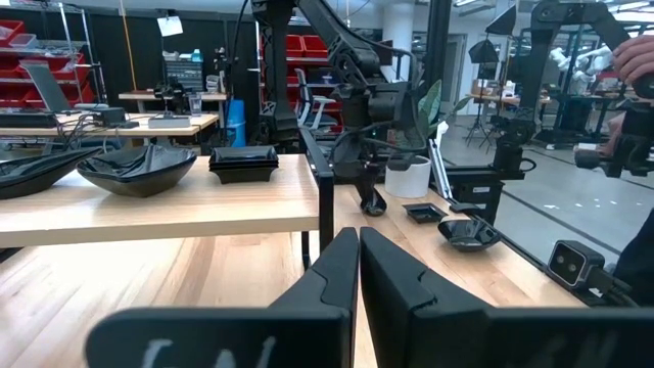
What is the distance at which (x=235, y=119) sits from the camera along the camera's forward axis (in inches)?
139.06

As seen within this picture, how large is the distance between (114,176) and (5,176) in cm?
10.0

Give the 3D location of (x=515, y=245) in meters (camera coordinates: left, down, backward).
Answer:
(-0.282, 0.088, -0.499)

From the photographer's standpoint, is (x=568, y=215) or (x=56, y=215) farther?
(x=568, y=215)

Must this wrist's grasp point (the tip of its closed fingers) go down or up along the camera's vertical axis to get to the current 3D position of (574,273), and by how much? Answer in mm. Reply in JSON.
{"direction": "down", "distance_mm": 84}

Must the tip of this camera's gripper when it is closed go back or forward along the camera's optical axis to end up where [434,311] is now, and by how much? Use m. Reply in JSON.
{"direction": "back", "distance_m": 0.052}

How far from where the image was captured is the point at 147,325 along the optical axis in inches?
1.36

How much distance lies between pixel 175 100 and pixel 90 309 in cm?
225.2

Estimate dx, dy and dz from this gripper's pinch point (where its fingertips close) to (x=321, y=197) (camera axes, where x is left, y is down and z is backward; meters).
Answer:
(0.016, -0.012, -0.126)

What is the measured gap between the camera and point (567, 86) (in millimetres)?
3974

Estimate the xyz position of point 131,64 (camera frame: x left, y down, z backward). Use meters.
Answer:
(2.278, -1.409, -3.762)

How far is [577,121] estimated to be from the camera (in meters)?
4.174

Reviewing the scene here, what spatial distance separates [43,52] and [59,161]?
4428 millimetres

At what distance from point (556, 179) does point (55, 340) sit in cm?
406.5

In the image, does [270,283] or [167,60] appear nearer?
[270,283]

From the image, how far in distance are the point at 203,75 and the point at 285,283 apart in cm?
391.0

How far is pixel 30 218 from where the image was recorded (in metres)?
0.234

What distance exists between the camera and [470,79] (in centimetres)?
391.2

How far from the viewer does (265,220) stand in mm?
243

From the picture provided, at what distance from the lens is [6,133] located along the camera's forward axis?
1715 millimetres

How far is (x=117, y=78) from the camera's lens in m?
3.758

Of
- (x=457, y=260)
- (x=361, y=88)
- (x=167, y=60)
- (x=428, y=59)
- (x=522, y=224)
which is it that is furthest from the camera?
(x=167, y=60)

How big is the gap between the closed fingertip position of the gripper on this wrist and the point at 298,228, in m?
0.143

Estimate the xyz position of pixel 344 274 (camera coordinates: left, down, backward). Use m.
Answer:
(-0.003, 0.019, -0.073)

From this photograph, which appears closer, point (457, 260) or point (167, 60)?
point (457, 260)

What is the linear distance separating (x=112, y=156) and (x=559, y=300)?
19.86 inches

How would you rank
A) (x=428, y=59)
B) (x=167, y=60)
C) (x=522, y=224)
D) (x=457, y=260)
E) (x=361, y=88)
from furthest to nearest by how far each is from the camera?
(x=167, y=60)
(x=522, y=224)
(x=428, y=59)
(x=361, y=88)
(x=457, y=260)
